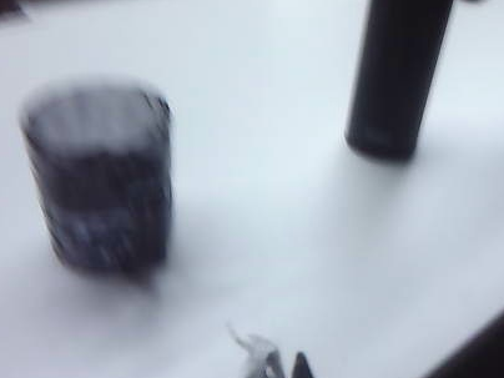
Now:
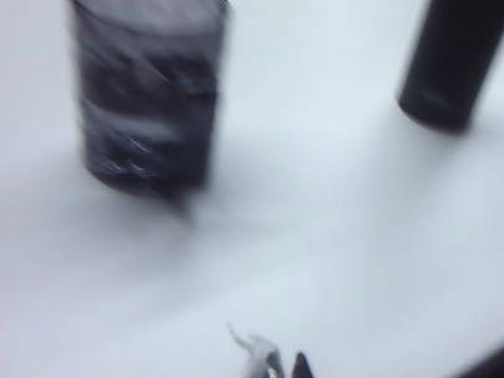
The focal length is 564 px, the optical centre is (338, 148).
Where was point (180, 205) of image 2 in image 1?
[146, 282]
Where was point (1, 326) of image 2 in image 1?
out of view
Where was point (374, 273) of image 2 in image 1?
[326, 315]
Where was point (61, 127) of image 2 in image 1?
[36, 221]
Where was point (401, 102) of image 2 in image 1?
[349, 141]
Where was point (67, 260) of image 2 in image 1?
[52, 348]
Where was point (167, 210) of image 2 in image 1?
[135, 287]
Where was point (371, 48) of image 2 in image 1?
[320, 87]
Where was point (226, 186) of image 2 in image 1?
[189, 253]
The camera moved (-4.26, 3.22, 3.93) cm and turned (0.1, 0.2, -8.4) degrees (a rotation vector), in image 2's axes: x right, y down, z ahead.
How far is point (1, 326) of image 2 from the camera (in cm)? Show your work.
Match in image 1: out of view, so can't triangulate
Estimated depth ≈ 23.2 cm
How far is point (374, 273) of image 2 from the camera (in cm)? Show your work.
Match in image 1: (326, 315)
Lens distortion: small
Without the rotation = (326, 315) rotated by (-0.1, -0.2, 8.4) degrees = (300, 312)
Disparity in x = 300 − 374 = -74 px
Pixels from centre = 300 − 338 = -38 px
Depth = (focal length × move right − pixels from centre × move ahead) ÷ disparity = (564 × (-4.26) − (-38) × 3.93) ÷ (-74) = (-2402.64 − (-149.34)) ÷ (-74) = -2253.3 ÷ (-74) = 30.5 cm
